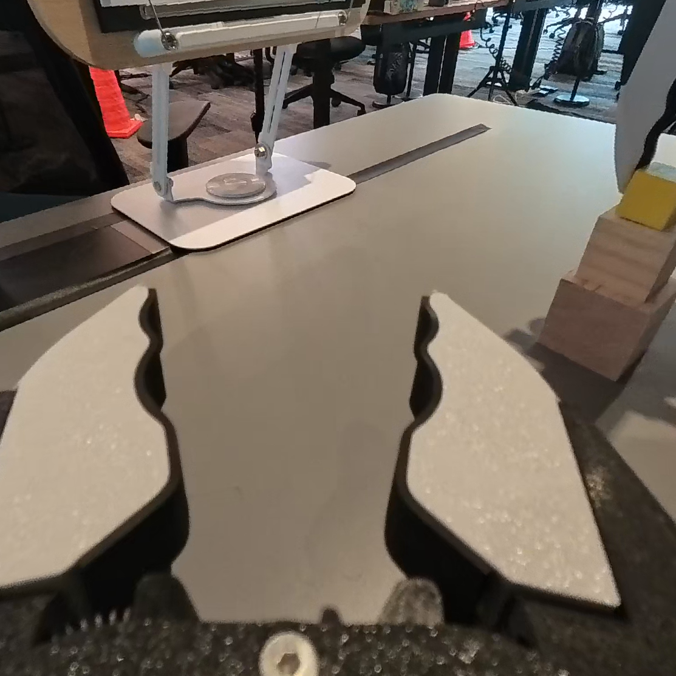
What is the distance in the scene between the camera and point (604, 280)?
29.7 centimetres

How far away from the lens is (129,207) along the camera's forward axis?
1.527 ft

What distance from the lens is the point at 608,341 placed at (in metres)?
0.303

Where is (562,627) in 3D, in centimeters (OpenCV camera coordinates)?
(2.5, 3.3, 6.0)

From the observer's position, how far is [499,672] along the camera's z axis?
0.170 ft

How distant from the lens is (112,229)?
437 millimetres

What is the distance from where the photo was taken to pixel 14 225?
43.6cm

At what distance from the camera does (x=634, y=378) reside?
31.4 cm

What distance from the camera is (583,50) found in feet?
14.075

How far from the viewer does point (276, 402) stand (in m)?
0.280
